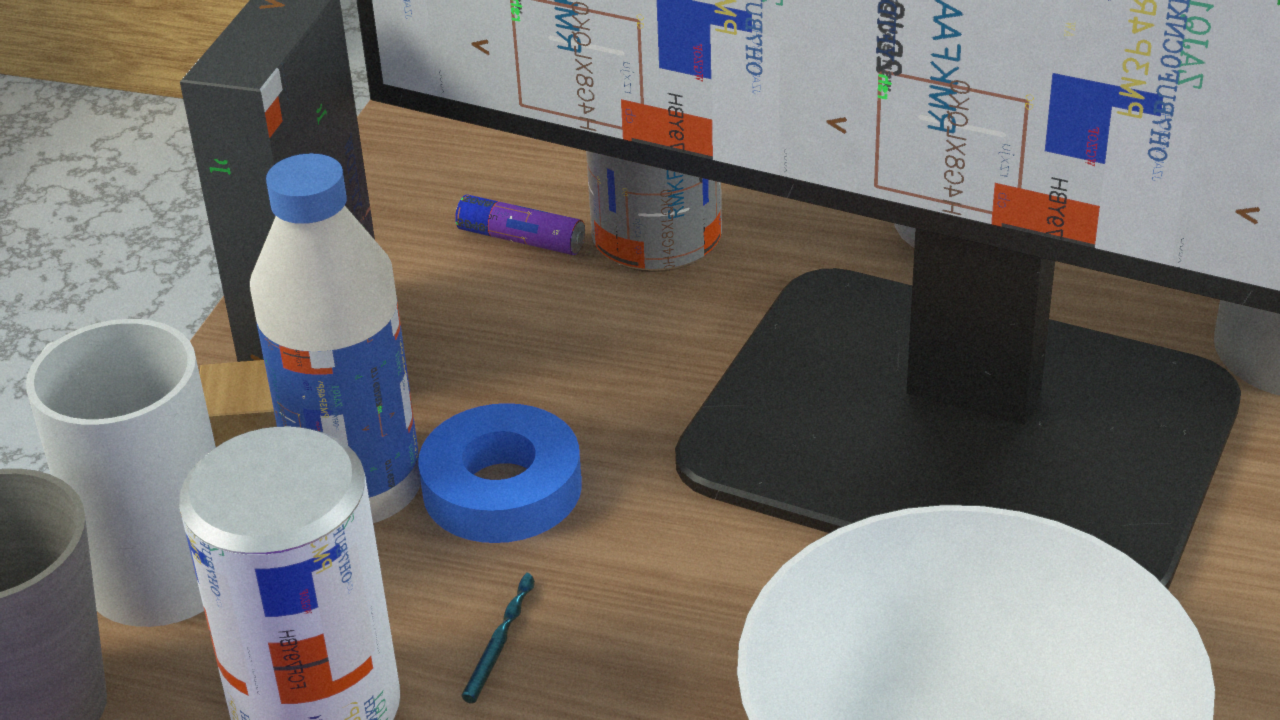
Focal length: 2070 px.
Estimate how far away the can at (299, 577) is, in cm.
73.6
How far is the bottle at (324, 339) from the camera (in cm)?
84.9
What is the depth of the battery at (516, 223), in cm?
108.3
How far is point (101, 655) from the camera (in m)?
0.808
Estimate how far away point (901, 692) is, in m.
0.803
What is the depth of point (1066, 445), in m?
0.903
